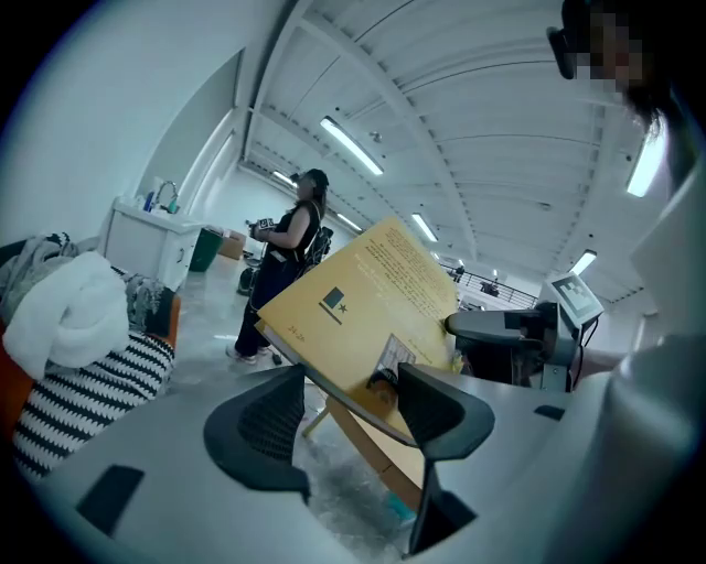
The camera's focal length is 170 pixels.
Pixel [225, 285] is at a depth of 2.11m.
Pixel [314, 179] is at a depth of 0.98m.
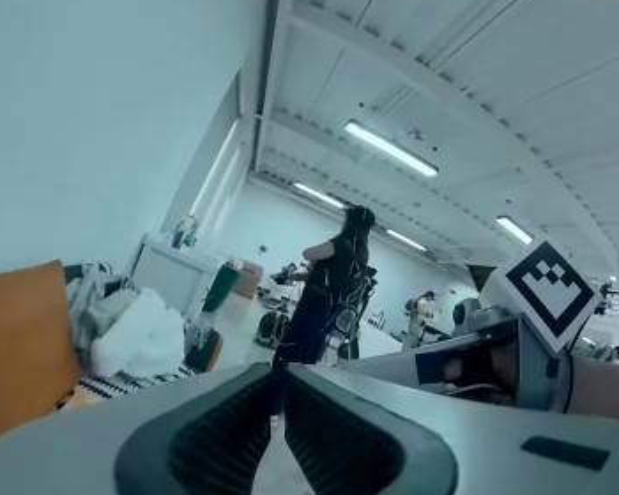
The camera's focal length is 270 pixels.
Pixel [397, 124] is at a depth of 2.92m.
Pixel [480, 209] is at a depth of 4.00m.
